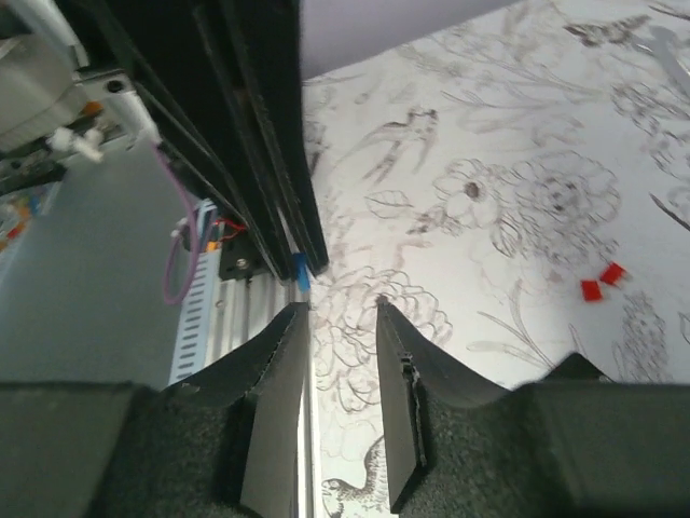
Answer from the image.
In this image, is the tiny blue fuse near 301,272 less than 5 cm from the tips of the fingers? Yes.
